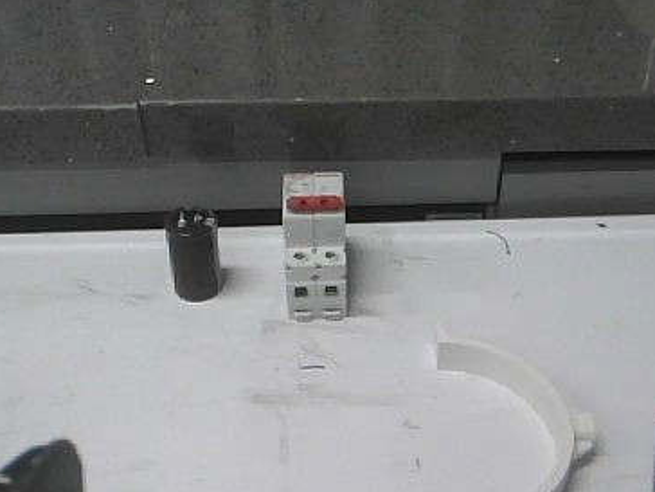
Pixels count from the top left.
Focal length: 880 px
Find the real distance, not the image one, between the spot at pixel (367, 323) and the spot at pixel (538, 56). (Unit: m) Answer: about 0.21 meters
How far is the spot at pixel (292, 209) from me, looking through this camera? (Unit: m) Answer: about 0.49 meters
Quick one: depth of the spot at pixel (538, 56)? (Unit: m) Answer: about 0.57 meters
